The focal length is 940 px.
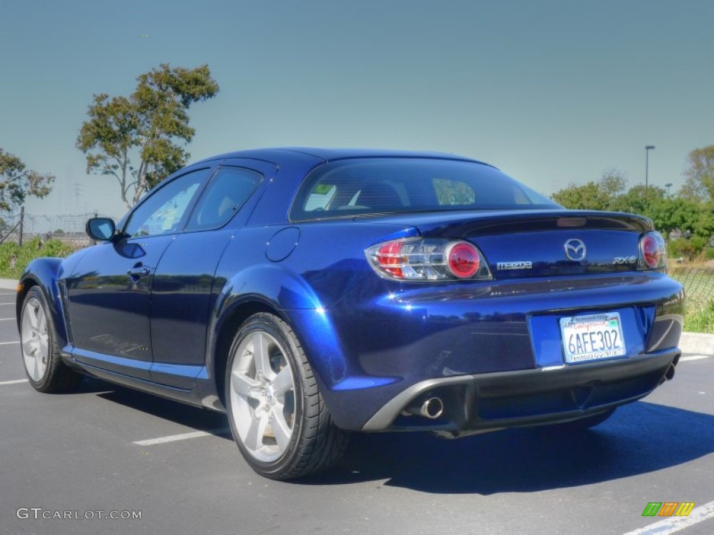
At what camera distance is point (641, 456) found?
14.9 ft

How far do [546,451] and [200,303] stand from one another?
6.14ft

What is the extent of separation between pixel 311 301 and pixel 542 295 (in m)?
0.93

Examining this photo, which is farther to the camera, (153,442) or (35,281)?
(35,281)

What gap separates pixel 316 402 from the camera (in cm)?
384

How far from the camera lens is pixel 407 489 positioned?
402cm

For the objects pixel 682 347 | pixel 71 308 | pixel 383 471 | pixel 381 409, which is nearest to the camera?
pixel 381 409

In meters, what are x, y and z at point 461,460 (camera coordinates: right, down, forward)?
(0.50, 0.93, 4.50)

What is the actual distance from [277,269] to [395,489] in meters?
1.08

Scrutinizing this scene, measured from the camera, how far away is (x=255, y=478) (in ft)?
13.9

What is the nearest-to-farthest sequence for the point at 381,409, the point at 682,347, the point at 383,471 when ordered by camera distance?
the point at 381,409, the point at 383,471, the point at 682,347

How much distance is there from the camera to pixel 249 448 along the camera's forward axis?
4258 mm

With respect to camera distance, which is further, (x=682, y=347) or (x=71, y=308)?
(x=682, y=347)

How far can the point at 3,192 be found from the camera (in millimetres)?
53469

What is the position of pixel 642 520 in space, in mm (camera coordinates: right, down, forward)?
(1081, 960, 3541)

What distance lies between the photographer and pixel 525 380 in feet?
11.7

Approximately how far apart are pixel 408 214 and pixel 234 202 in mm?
1134

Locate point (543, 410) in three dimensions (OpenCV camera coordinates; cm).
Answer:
(74, 57, 373)

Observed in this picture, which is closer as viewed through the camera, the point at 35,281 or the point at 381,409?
the point at 381,409

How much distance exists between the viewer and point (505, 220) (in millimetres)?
3779

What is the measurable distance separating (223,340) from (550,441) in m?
1.80

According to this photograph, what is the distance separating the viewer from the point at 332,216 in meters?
4.18

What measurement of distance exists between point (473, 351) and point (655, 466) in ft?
4.65
